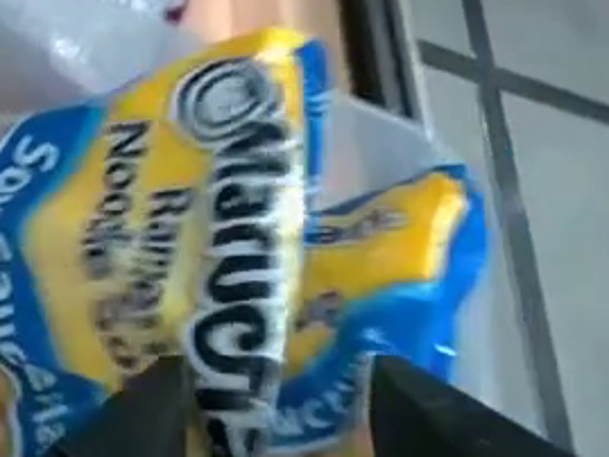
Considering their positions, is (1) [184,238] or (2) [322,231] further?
(2) [322,231]

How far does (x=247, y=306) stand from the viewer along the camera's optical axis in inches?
4.43

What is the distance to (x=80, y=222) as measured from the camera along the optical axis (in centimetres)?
12.8

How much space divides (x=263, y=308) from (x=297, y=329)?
3.2cm

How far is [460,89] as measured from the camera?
162.3 cm

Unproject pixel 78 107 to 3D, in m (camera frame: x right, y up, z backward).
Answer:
(-0.044, 0.024, -0.141)

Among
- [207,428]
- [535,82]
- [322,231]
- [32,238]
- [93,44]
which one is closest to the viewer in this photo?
[207,428]

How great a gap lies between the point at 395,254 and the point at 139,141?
0.054 meters

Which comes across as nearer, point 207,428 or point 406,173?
point 207,428

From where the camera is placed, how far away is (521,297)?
1489 millimetres

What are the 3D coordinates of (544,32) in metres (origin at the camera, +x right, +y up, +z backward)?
(0.571, 0.471, -1.886)

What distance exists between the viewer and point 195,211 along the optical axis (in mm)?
122

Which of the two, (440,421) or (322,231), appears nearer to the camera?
(440,421)

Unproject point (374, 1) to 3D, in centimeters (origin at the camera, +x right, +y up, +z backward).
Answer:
(2.7, 9.1, -30.6)

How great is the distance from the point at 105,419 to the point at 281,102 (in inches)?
2.73

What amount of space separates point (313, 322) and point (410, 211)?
3.2cm

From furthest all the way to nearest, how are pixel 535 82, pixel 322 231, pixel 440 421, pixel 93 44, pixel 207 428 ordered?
pixel 535 82 > pixel 93 44 > pixel 322 231 > pixel 207 428 > pixel 440 421

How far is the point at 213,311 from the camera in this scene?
11.4 centimetres

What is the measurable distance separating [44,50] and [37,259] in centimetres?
8.2

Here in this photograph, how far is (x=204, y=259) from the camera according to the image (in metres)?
0.118

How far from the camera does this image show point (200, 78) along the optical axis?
137mm

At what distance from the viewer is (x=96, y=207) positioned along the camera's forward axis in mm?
129

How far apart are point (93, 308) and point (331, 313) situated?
0.151ft
